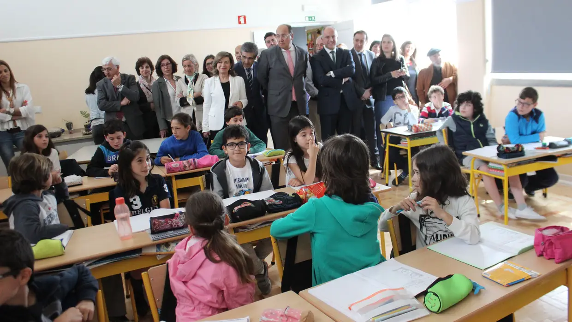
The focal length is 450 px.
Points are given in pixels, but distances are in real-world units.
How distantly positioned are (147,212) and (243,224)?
0.74 metres

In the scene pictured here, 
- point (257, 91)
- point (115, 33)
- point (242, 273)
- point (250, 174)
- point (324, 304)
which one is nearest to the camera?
point (324, 304)

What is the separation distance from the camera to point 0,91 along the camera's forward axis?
4.68 metres

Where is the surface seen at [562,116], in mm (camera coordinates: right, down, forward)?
(3024, -492, 4934)

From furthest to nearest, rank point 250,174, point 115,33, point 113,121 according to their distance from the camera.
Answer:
point 115,33 > point 113,121 > point 250,174

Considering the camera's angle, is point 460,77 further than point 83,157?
Yes

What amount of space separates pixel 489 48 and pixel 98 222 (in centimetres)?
500

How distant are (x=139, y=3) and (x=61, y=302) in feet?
20.1

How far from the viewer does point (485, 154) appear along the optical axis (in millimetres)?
3689

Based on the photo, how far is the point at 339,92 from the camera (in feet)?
18.0

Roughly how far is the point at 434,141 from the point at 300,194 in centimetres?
284

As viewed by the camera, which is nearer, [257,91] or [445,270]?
[445,270]

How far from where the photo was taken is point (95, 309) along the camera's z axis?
69.1 inches

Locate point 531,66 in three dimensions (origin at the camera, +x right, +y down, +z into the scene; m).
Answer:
(2.85, -1.10, 5.24)

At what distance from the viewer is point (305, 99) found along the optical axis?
527 cm

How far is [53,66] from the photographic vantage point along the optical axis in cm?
632

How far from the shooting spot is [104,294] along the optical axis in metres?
2.39

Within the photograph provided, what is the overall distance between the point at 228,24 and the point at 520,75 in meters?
4.44

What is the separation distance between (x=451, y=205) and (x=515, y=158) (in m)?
1.75

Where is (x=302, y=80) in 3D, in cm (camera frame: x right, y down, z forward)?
(20, -93, 523)

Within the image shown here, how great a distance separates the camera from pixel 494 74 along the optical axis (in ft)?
18.8

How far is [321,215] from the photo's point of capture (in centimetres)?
183

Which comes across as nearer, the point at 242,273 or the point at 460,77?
the point at 242,273
